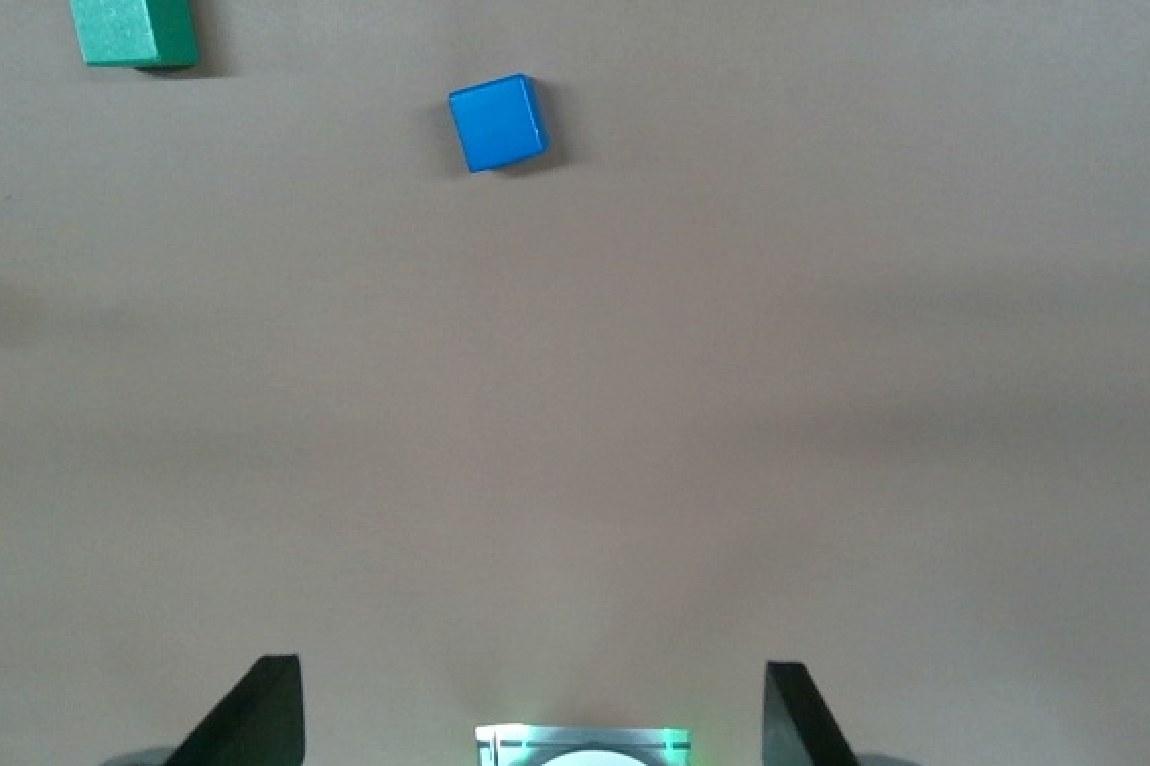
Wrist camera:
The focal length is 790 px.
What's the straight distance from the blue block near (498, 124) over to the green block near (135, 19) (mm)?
I get 225 mm.

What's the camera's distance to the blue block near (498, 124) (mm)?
Looks like 492 mm.

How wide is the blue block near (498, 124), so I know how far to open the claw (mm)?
I'd say 54 mm.

